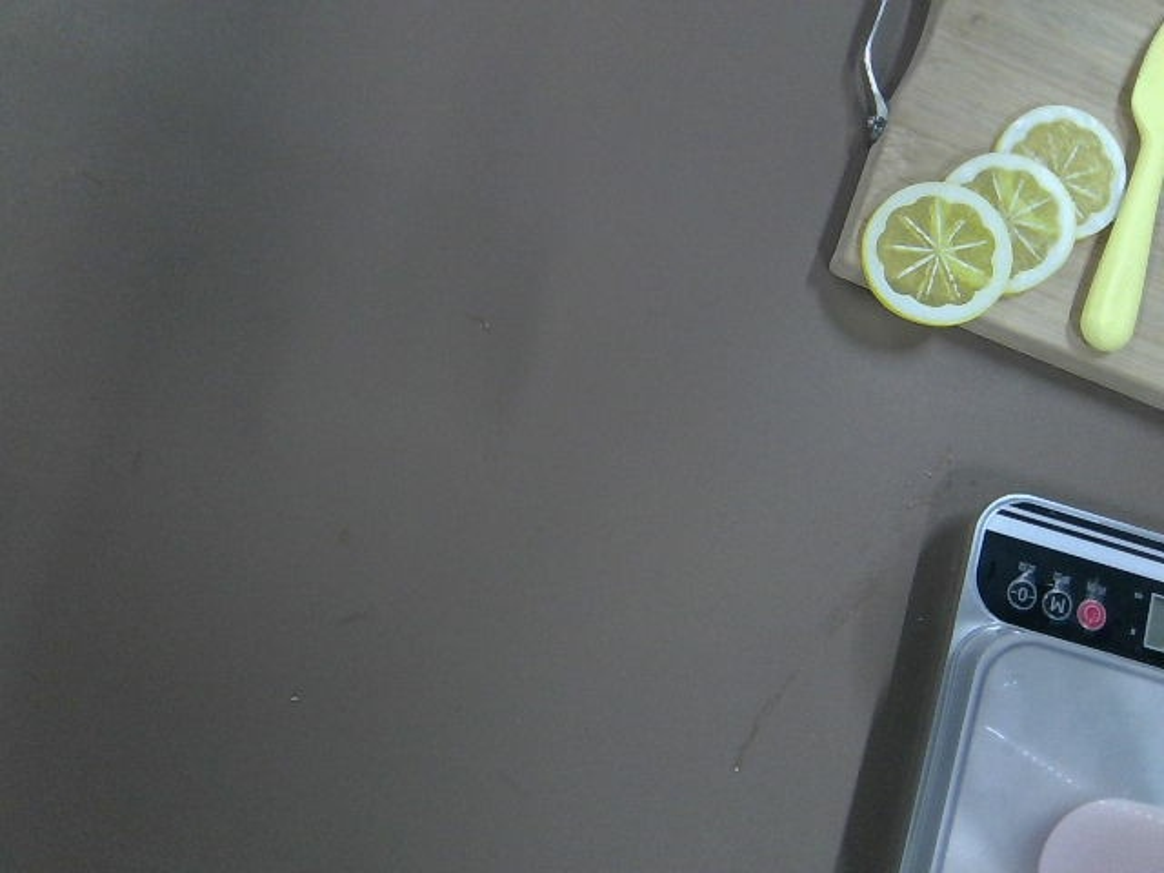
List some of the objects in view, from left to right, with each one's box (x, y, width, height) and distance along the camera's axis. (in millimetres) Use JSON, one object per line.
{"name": "wooden cutting board", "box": [831, 0, 333, 407], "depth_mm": 354}
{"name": "lemon slice", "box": [862, 182, 151, 144], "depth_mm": 333}
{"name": "digital kitchen scale", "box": [898, 497, 266, 376], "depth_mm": 300}
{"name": "lemon slice", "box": [948, 153, 129, 142], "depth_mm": 340}
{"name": "lemon slice", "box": [995, 105, 131, 133], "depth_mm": 352}
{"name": "yellow plastic knife", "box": [1080, 27, 84, 324], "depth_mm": 337}

